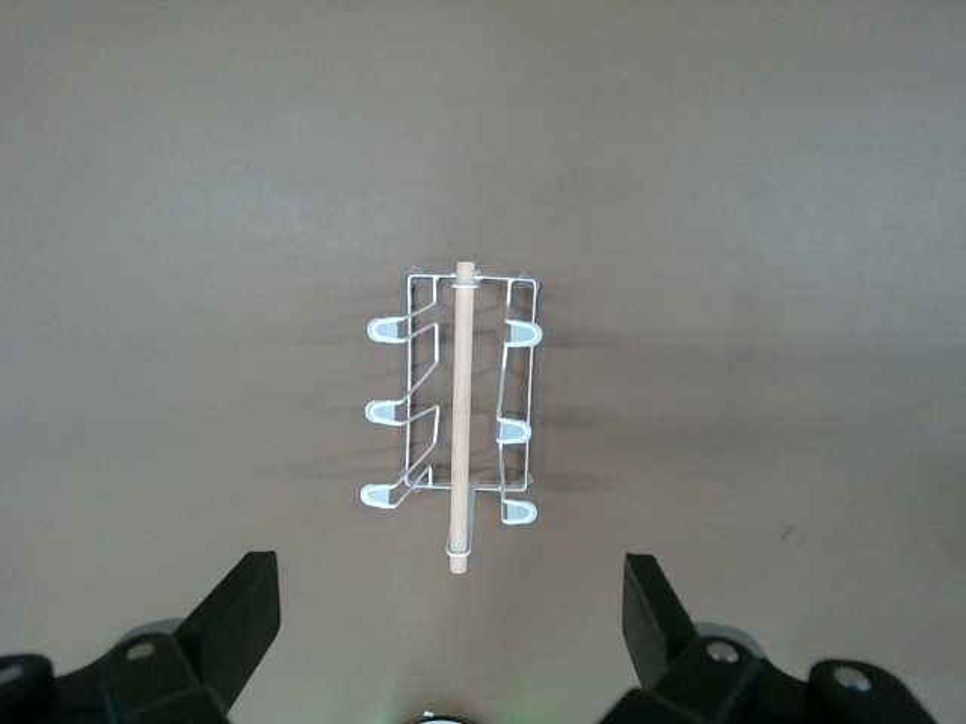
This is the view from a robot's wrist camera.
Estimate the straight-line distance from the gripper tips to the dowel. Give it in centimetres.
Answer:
29.5 centimetres.
